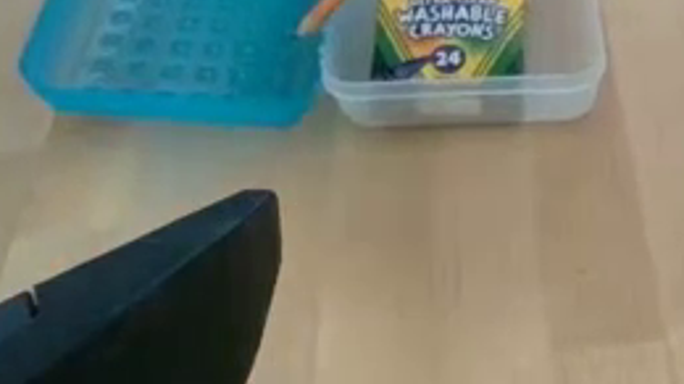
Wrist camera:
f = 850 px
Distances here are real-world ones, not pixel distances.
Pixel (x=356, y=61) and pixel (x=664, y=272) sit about 179 millimeters from each other.
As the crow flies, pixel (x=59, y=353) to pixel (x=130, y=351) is 9 millimeters.
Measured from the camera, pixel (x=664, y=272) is 347 millimeters away.
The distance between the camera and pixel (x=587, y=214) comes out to 370 millimeters.
